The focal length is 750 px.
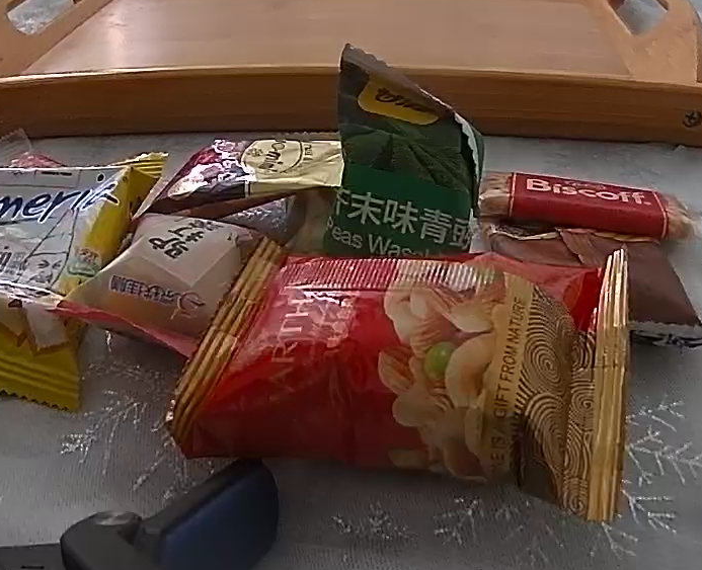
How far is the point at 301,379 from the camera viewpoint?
13.7 centimetres

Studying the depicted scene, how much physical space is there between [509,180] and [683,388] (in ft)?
0.30

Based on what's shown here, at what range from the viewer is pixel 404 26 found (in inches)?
14.76

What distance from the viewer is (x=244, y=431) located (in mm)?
142

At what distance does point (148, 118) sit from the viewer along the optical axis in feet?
0.95

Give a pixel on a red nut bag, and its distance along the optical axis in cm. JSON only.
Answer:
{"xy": [412, 380], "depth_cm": 13.2}

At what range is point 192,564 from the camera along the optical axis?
0.334ft

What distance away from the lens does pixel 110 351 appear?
0.602ft

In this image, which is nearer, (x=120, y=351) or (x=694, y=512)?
(x=694, y=512)

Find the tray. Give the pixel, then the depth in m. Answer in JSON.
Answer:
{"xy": [319, 95], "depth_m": 0.278}

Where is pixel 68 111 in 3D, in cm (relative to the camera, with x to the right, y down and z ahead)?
(-11.8, -6.9, 29.0)

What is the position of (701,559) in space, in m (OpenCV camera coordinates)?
(0.065, 0.053, 0.126)

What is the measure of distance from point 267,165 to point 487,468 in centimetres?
12.2

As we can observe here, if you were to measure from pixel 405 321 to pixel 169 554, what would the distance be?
0.06 meters

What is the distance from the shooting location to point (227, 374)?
0.14m

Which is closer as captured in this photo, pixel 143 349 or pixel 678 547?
pixel 678 547

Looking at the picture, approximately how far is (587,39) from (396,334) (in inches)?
11.26

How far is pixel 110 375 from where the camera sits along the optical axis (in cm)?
17.7

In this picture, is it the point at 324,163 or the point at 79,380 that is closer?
the point at 79,380
